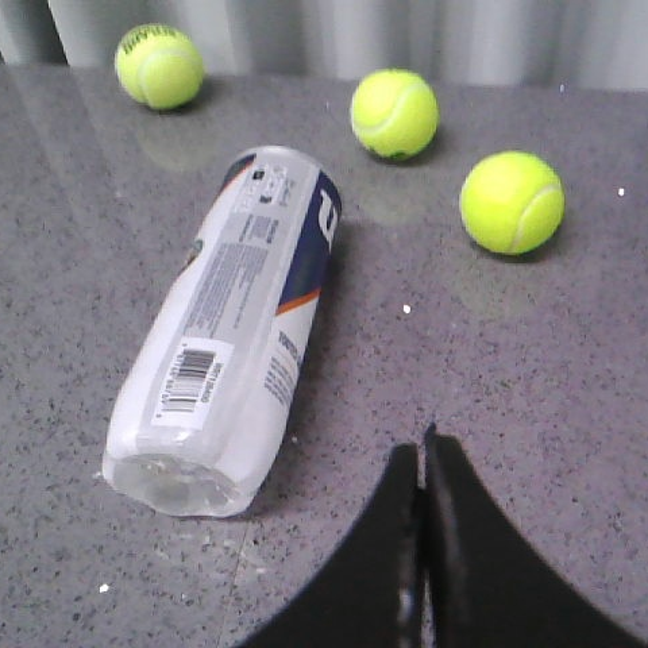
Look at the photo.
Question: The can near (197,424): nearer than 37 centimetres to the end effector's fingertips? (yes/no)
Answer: Yes

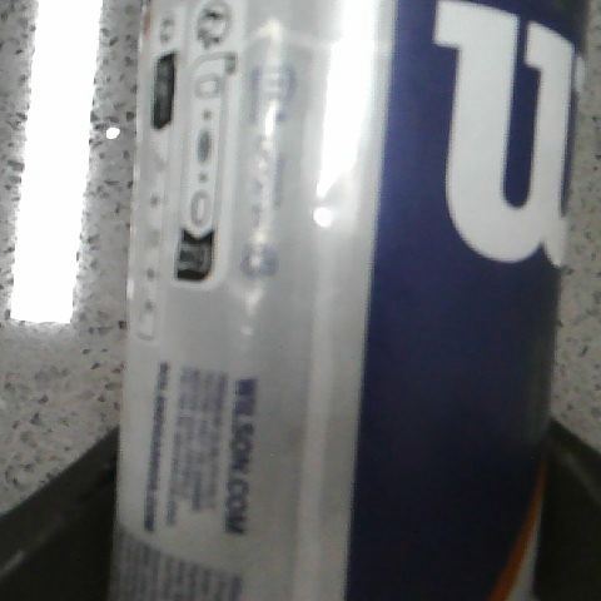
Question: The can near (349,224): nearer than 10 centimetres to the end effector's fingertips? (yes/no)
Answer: Yes

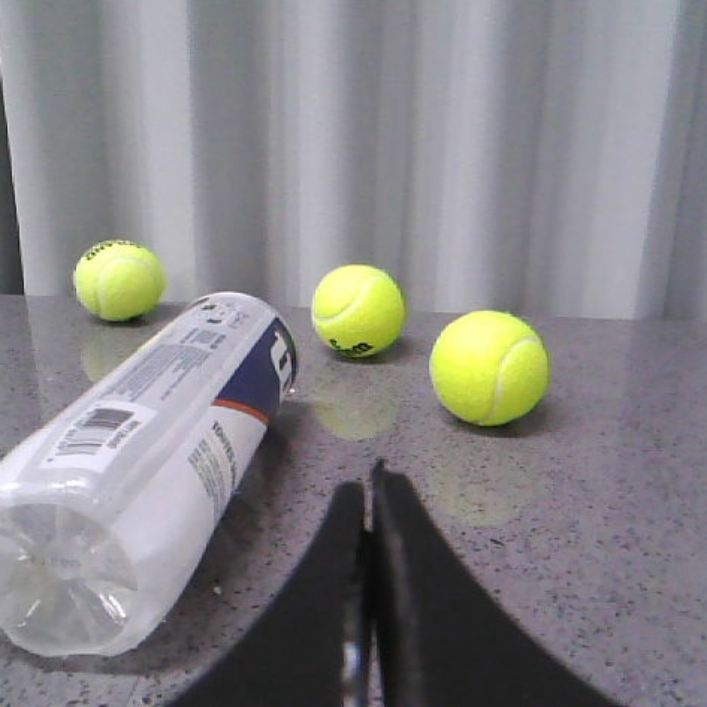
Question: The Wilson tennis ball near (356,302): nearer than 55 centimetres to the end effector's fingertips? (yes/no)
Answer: Yes

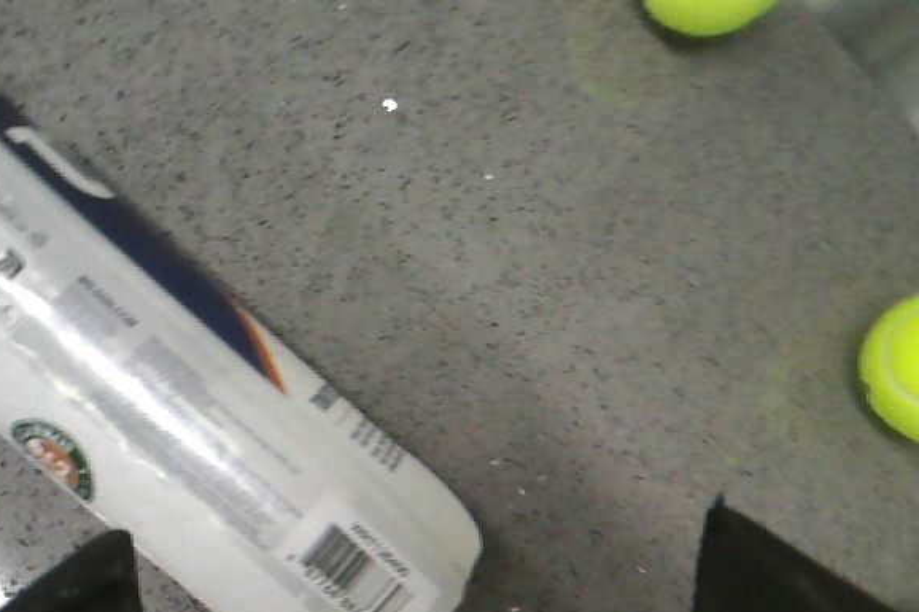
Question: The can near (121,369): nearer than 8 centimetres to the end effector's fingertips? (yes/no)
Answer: No

